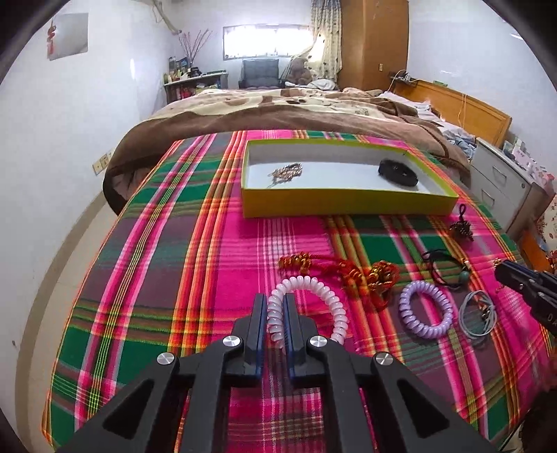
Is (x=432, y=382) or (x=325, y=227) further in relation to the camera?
(x=325, y=227)

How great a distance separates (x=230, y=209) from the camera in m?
0.22

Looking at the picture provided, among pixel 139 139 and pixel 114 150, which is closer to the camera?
pixel 139 139

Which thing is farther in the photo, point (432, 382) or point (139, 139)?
point (139, 139)

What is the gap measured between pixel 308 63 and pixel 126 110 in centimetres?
221.4

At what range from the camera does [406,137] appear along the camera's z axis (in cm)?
70.1

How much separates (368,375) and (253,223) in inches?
6.57

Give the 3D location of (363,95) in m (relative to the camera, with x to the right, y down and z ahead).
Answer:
(0.628, -1.064, 1.173)

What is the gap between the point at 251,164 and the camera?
297mm

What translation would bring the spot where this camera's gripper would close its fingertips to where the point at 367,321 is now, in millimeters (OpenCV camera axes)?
(65, 20, 4)

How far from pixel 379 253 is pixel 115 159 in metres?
0.90

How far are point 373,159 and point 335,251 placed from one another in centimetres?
22.7

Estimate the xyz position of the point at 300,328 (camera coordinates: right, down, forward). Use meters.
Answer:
(0.011, 0.037, 0.089)

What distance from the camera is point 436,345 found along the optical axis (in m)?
0.11

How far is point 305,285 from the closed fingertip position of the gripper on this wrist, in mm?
21

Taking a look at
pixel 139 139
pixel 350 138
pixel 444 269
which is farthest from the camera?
pixel 139 139

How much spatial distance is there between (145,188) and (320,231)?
243 millimetres

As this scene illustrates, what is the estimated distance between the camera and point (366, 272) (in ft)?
0.54

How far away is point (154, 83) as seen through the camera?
1557 millimetres

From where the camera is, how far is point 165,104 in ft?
6.21

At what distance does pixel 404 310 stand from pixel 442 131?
1.39 meters

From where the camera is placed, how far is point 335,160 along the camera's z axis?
0.31 metres

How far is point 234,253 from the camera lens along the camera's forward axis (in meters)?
0.18

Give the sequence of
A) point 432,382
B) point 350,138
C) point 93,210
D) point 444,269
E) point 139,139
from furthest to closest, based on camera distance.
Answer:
point 93,210 → point 139,139 → point 350,138 → point 444,269 → point 432,382

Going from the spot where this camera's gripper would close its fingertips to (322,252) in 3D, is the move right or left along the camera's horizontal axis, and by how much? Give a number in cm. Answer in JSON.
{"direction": "right", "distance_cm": 4.0}

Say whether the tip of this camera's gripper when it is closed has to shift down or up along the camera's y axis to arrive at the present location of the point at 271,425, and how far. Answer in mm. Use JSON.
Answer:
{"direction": "down", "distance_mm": 67}

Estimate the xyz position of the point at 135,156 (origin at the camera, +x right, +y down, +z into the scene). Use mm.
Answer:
(-518, -319, 616)
